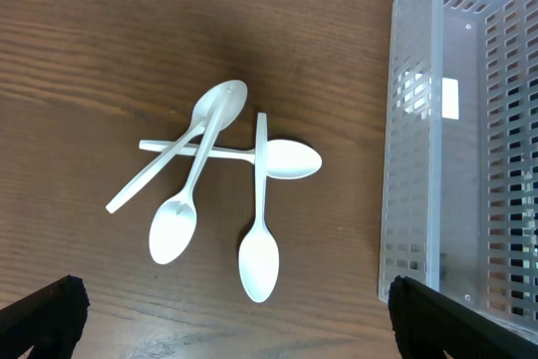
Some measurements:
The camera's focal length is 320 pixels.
If the hand sits mid-frame, which side of it, left or right, has less room to spare because of the white container @ (x=465, y=229)? Right.
Swinging the camera to the right, is the white container @ (x=465, y=229) lost from view earlier or later than the middle of the current shot? Later.
